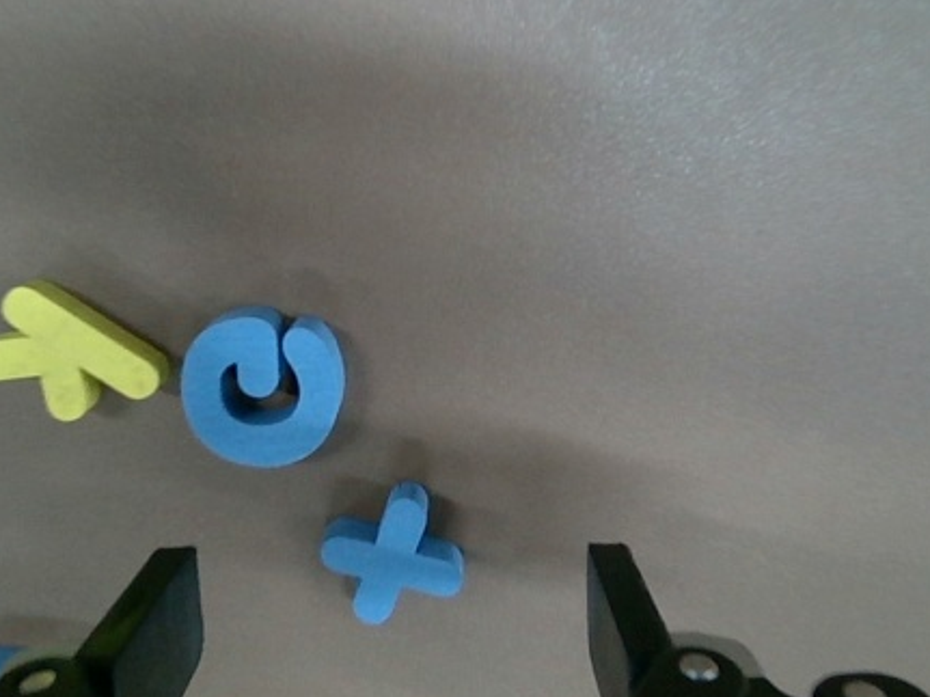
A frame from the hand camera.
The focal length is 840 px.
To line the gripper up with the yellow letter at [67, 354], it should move 6.3 cm left and 4.4 cm up.
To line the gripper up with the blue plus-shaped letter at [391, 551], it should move 0.0 cm left and 0.2 cm up.
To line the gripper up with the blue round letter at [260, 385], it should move 2.6 cm left and 3.8 cm up.
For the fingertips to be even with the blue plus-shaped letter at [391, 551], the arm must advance 0.8 cm.
